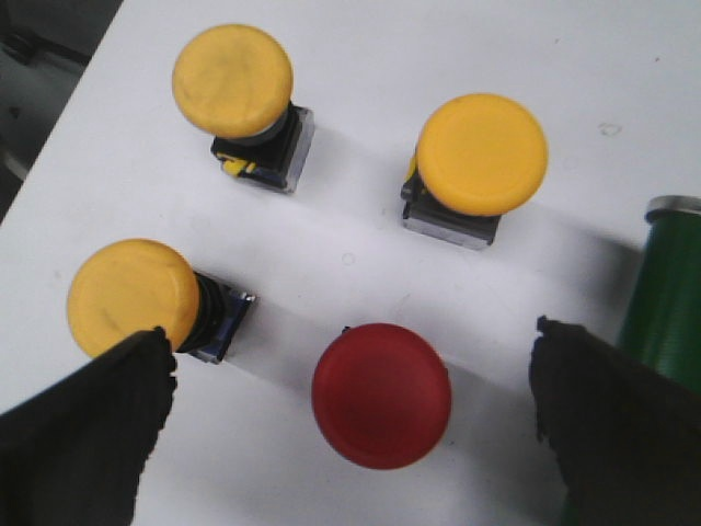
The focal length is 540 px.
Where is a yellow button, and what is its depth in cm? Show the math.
Location: (480, 148)
Endpoints: (416, 155), (547, 155)
Size in pixels = 547 − 416 = 131 px
True size ≈ 3.8 cm
Depth = focal length × true size ÷ size in pixels = 540 × 3.8 ÷ 131 = 15.7 cm
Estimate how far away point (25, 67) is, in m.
1.079
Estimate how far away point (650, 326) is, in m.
0.155
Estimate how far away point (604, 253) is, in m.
0.225
